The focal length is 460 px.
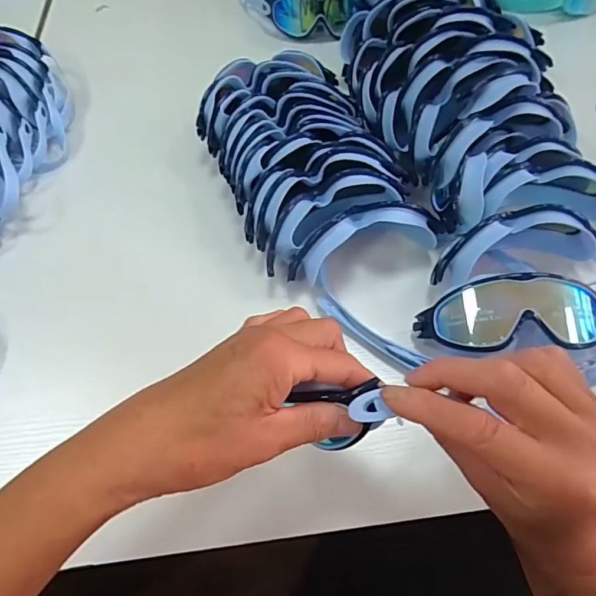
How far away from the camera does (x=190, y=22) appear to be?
70.5 cm

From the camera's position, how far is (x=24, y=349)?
1.376 ft

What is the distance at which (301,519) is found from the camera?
1.087 ft

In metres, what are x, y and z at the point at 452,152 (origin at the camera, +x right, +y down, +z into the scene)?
(0.141, -0.133, 0.417)

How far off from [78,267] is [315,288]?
0.241 metres

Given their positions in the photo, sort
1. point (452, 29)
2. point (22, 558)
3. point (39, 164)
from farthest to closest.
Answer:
point (39, 164) → point (452, 29) → point (22, 558)

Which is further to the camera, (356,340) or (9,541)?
(356,340)

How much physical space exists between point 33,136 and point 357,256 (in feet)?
1.297

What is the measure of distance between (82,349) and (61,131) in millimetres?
277

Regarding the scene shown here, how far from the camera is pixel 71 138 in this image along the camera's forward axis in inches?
21.96

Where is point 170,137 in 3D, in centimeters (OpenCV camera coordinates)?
(-16.1, -20.2, 58.0)

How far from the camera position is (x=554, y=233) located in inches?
16.33

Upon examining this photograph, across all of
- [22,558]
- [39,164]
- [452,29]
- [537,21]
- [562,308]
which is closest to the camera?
[22,558]

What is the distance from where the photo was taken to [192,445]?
210mm

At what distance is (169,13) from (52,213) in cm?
41.9

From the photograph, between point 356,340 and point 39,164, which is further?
point 39,164

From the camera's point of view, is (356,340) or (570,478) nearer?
(570,478)

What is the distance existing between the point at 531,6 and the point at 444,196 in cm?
42.1

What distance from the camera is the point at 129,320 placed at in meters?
0.452

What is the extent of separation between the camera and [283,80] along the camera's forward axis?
52.1 centimetres

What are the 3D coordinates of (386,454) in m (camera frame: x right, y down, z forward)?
(0.066, 0.116, 0.342)

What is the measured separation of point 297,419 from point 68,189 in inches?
16.57

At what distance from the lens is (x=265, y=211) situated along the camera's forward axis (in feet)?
1.373
